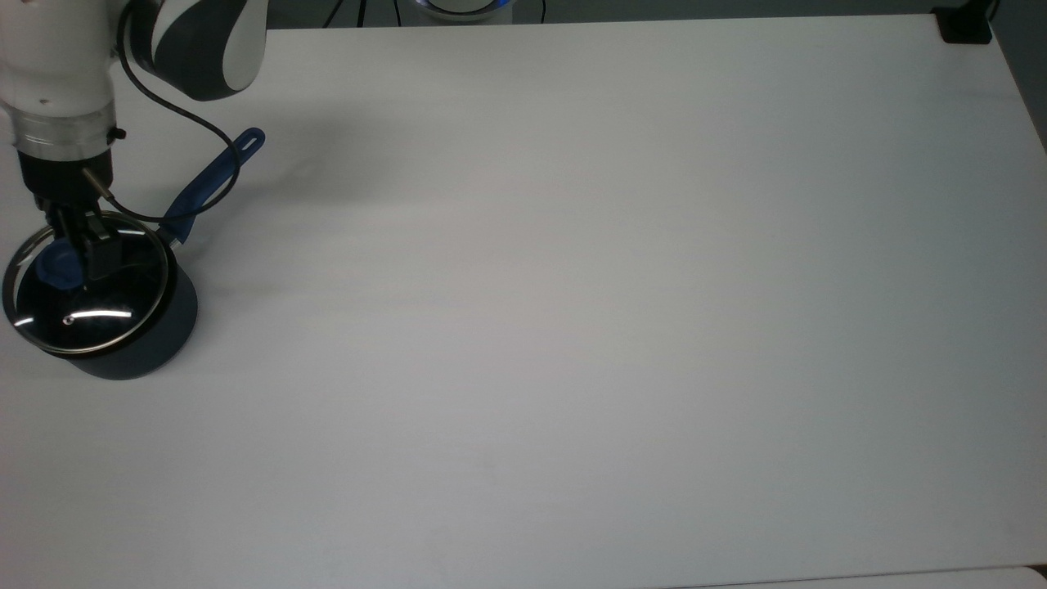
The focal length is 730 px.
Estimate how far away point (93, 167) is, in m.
0.66
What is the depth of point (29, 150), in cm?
62.2
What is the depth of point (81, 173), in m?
0.66
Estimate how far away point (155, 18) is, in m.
0.60
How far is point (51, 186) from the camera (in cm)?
65.5
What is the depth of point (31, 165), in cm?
64.2
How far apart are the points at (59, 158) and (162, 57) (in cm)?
12.7
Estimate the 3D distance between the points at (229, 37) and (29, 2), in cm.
14.0
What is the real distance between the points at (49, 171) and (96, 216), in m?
0.07
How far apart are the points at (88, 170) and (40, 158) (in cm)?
3.7
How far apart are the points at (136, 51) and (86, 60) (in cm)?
5.0
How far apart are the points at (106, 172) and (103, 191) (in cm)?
2.1
